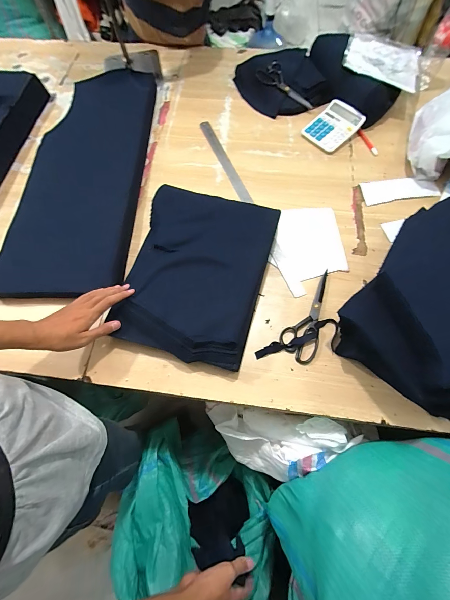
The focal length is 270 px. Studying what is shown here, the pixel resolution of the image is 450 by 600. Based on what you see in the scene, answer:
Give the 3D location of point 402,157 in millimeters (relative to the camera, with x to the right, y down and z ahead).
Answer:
(521, -419, 780)

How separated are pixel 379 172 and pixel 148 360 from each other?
80.3 centimetres

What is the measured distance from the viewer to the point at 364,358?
0.543 meters

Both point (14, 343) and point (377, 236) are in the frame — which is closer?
point (14, 343)

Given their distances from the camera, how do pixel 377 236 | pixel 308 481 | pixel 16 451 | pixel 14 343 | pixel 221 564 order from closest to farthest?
pixel 16 451 → pixel 14 343 → pixel 221 564 → pixel 308 481 → pixel 377 236

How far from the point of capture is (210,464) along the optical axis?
856 millimetres

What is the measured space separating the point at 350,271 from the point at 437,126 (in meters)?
0.490

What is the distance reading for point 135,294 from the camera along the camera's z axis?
548mm

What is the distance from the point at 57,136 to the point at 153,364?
0.755 m

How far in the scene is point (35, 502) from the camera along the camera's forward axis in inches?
12.53

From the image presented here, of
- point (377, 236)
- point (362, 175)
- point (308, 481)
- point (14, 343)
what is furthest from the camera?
point (362, 175)

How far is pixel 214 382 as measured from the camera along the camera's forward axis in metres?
0.541

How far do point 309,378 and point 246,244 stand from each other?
317 millimetres

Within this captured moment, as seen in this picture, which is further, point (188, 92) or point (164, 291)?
point (188, 92)

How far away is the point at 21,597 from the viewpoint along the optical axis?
0.742 meters

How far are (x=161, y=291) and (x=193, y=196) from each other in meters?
0.258

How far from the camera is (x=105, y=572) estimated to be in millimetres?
799

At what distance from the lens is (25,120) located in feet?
2.631

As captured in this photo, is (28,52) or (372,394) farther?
(28,52)

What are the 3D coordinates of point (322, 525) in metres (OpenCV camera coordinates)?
(0.170, 0.395, 0.465)

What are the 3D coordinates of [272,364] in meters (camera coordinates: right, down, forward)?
(0.100, 0.135, 0.556)

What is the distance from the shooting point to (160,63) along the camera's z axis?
0.967 m

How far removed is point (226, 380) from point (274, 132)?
77.4 cm
